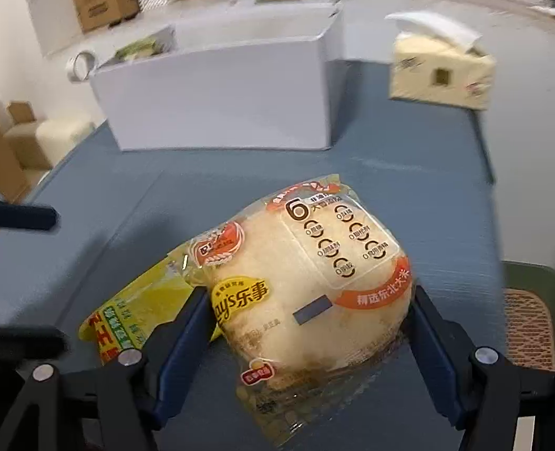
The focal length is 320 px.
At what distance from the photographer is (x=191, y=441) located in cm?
15.5

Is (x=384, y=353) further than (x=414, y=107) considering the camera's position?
No

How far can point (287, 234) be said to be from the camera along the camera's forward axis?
11.3cm

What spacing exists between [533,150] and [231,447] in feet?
2.170

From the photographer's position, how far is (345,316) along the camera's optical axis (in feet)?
0.307

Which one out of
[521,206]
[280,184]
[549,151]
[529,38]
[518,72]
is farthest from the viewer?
[521,206]

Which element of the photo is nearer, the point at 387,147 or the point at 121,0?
the point at 387,147

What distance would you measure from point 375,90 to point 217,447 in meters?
0.441

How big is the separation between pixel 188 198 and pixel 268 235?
8.16 inches

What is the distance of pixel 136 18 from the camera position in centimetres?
64.1

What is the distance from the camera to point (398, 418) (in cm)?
14.7

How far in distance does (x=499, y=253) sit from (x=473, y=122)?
20.9cm

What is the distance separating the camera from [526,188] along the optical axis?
0.528 meters

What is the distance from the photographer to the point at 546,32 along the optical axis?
12.12 inches

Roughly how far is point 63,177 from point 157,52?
8.53 inches

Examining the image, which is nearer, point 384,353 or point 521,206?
point 384,353

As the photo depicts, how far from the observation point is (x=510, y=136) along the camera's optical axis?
18.48 inches

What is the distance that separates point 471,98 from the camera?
335 mm

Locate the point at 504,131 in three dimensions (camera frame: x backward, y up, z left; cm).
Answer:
(-46.9, 17.0, -41.5)

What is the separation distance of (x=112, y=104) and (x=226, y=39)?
0.213 metres

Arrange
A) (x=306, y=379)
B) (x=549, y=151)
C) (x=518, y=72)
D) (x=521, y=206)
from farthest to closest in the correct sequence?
1. (x=521, y=206)
2. (x=549, y=151)
3. (x=518, y=72)
4. (x=306, y=379)

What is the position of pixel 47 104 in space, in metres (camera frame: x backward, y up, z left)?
(-0.869, 0.407, 0.826)

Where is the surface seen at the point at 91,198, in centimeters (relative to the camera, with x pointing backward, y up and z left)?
(-33.3, 2.9, 21.8)
